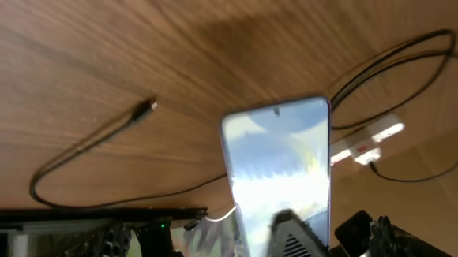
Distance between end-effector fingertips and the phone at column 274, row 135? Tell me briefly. approx 85 mm
